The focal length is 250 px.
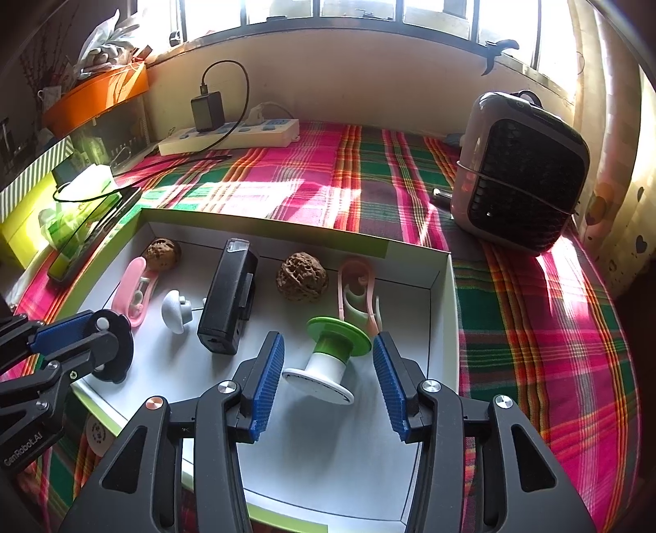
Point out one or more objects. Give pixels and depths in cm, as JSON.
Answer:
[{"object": "white knob", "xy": [174, 310], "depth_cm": 12.2}, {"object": "green-and-white spool", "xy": [328, 361], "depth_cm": 10.1}, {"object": "box", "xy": [263, 230], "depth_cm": 15.8}]

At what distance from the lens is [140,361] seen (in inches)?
4.77

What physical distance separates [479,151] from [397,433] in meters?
0.19

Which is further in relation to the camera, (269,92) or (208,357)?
(269,92)

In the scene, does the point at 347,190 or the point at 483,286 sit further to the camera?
the point at 347,190

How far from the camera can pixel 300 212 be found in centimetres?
21.4

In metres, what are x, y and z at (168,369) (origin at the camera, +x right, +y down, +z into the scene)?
(-0.093, 0.056, 0.120)

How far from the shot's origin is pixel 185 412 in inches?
2.56

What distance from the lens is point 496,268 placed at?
0.17 m

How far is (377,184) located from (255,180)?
0.430ft

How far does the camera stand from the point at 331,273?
165mm

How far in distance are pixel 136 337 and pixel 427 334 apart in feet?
0.62

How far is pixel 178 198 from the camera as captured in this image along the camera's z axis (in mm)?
241

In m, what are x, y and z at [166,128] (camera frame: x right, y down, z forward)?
(-0.362, -0.334, 0.417)

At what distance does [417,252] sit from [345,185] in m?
0.14

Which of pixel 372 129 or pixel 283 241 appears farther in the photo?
pixel 372 129

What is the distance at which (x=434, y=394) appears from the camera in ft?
0.23

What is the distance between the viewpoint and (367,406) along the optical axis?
113 mm
